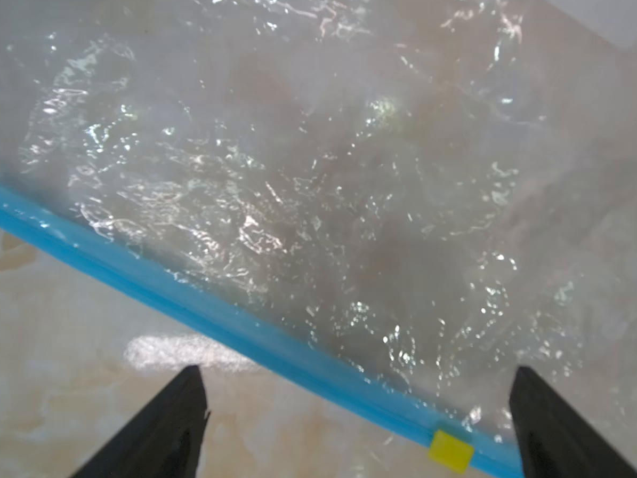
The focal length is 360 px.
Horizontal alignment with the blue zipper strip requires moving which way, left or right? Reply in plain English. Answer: Going by the photo, left.
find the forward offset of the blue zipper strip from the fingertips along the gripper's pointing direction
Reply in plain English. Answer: 0.035 meters.
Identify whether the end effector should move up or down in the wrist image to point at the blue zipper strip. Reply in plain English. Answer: Nudge it up.
